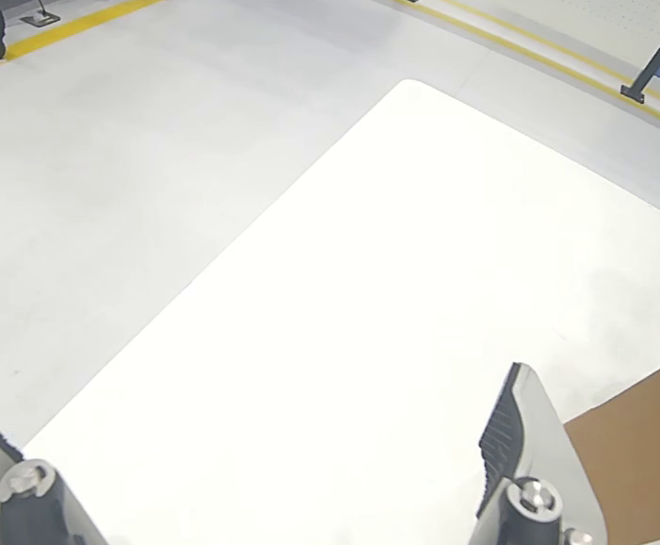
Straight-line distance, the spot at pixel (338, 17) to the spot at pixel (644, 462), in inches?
~106.2 inches
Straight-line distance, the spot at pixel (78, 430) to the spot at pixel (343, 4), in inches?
~113.4 inches
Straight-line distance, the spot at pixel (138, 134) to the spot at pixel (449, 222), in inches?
~51.4 inches
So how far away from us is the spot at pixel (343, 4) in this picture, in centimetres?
Its depth is about 268.0 centimetres.
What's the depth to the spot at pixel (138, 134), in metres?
The depth is 1.499 metres.
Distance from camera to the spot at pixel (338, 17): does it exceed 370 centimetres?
No
